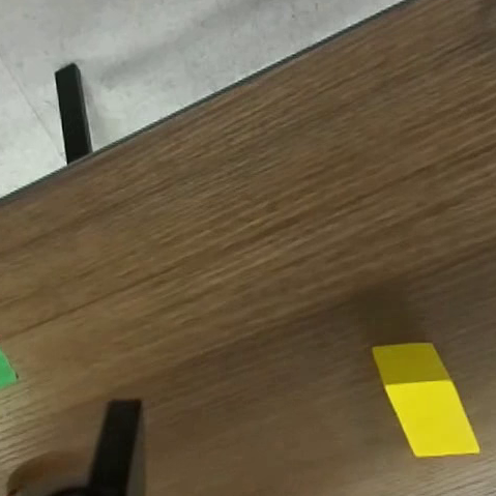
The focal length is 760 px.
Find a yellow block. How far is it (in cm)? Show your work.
Pixel: (417, 382)
Opposite edges: (402, 343), (447, 455)
Size in the image = √((447 - 402)² + (455 - 343)²) = 121 px
True size ≈ 5.4 cm
Distance from the camera = focal length × true size / size in the image = 760 × 5.4 / 121 = 33.9 cm
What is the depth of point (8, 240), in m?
0.348
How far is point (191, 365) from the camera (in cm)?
36.8
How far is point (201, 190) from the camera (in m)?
0.334
